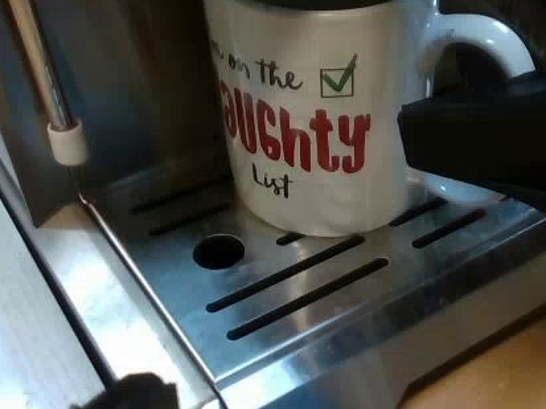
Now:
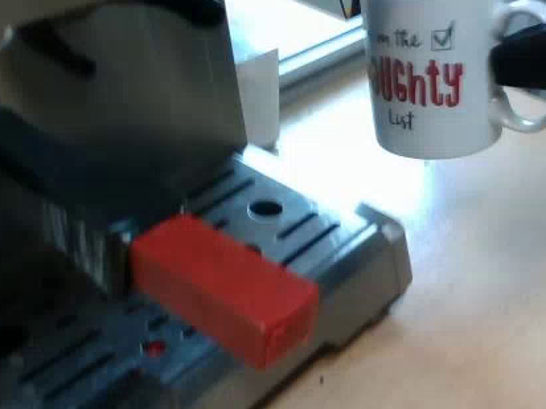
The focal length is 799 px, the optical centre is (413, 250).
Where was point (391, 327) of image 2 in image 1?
out of view
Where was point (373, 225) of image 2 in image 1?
out of view
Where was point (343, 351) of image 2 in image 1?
out of view
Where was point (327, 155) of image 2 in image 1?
out of view
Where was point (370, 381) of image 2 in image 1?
out of view
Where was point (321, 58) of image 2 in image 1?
out of view
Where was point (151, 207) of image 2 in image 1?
out of view
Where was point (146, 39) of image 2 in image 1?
out of view
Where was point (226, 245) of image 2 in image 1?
out of view
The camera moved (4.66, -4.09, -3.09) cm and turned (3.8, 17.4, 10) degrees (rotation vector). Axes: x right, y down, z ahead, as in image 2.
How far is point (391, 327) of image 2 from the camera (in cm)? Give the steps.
In image 1: out of view, so can't triangulate
Estimated depth ≈ 46.1 cm
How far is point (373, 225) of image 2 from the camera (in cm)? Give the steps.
In image 1: out of view, so can't triangulate
Estimated depth ≈ 44.2 cm
